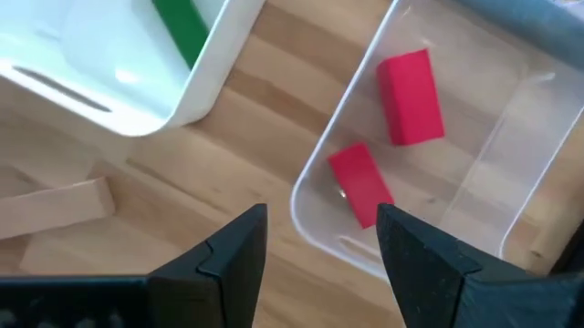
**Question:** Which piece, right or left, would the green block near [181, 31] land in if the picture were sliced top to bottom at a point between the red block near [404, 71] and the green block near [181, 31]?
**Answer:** left

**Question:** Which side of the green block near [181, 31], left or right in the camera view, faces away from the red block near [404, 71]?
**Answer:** left

